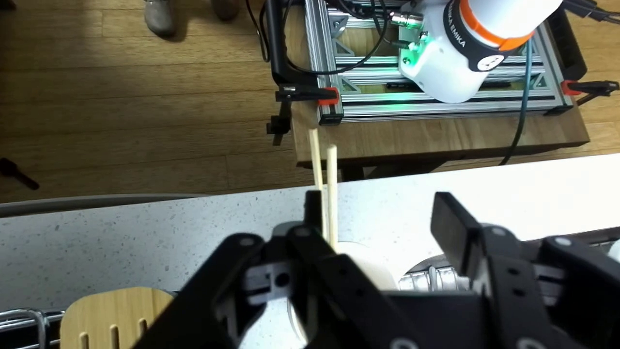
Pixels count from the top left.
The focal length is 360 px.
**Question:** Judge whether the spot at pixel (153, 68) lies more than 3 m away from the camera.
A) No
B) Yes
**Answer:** A)

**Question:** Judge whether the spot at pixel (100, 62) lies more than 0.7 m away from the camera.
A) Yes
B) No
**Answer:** A)

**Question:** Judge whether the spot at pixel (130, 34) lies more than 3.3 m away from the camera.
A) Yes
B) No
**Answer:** B)

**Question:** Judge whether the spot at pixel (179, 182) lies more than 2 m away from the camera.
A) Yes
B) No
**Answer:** B)

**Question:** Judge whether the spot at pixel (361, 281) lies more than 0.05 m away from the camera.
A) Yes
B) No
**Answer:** A)

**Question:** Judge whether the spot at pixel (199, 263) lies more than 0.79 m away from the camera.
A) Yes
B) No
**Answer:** B)

